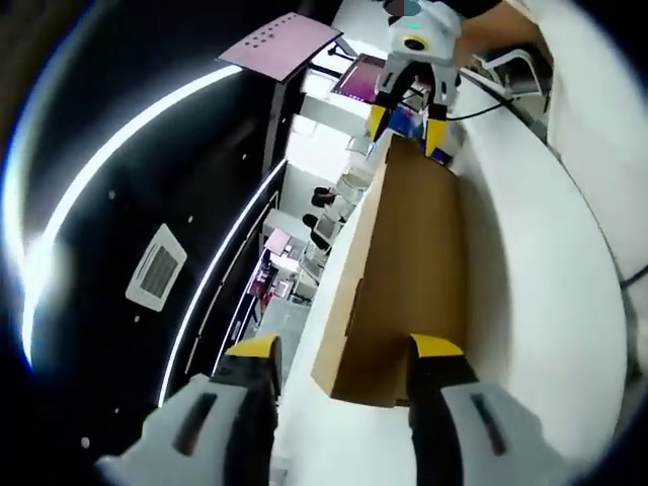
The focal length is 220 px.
Please tell me the depth of point (289, 296) as seen from the camera.
=> Approx. 359.3 cm
What's the range from the camera to point (376, 418)?
=> Approx. 20.2 cm
Estimate the camera's range to point (282, 253).
=> Approx. 385.6 cm
Depth check: which is nearer the camera, point (347, 400) or point (480, 220)?
=> Point (347, 400)
